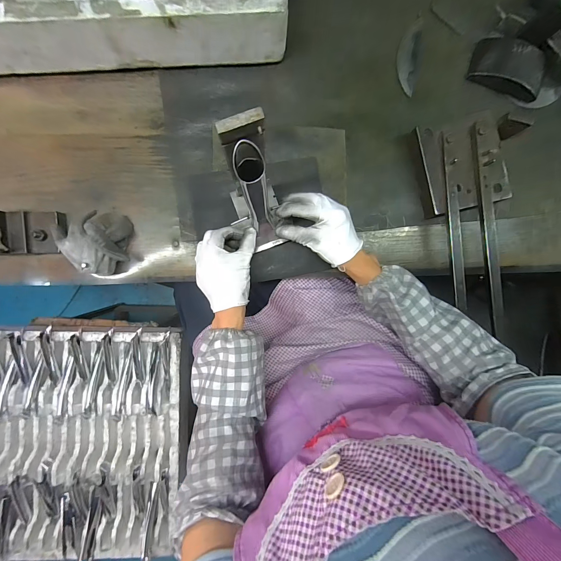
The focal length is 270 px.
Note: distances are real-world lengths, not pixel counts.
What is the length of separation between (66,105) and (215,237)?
13.07 inches

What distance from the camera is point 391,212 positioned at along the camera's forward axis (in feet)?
1.489

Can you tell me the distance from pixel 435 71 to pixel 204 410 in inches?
24.56

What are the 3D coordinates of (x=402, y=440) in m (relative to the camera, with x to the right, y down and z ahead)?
(0.109, 0.143, 0.243)

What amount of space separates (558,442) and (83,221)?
21.71 inches

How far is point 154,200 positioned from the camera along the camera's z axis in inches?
17.13

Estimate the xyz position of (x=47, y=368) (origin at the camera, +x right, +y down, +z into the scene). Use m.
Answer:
(-0.574, 0.218, 0.656)

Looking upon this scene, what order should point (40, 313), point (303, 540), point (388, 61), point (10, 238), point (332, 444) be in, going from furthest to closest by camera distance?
1. point (40, 313)
2. point (388, 61)
3. point (10, 238)
4. point (332, 444)
5. point (303, 540)

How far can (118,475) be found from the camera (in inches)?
25.80

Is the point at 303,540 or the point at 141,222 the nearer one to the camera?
the point at 303,540

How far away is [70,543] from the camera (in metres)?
0.643

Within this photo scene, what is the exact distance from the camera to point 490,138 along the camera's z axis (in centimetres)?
42.7

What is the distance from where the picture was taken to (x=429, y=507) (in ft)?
0.573

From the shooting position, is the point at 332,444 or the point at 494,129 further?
the point at 494,129

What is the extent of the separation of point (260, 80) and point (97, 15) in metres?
0.222

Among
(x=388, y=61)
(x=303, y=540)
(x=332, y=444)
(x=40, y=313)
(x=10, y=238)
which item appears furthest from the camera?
(x=40, y=313)

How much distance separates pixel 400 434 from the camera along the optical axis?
0.249 m

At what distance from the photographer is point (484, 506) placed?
0.577ft

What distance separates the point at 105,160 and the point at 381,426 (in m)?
0.530

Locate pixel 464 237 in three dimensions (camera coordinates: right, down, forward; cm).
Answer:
(31.8, -7.4, 47.7)

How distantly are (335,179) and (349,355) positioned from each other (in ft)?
0.931

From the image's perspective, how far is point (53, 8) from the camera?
13.32 inches

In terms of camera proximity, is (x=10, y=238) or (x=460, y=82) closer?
(x=10, y=238)
